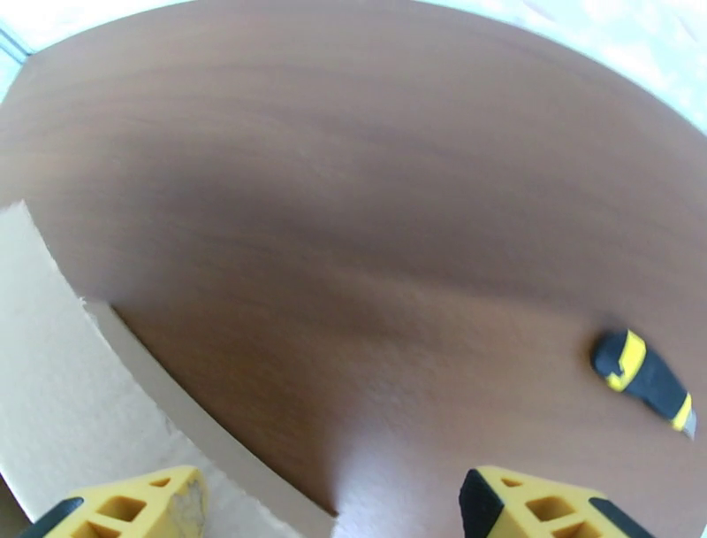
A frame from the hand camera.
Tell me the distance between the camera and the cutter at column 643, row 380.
Approx. 18.9 cm

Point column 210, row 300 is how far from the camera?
Approx. 23.7 cm

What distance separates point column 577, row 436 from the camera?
Approx. 20.7 cm

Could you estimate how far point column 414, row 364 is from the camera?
Approx. 22.3 cm

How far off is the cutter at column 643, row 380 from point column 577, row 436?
Approx. 6.6 cm

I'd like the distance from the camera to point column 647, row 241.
Approx. 21.8 cm

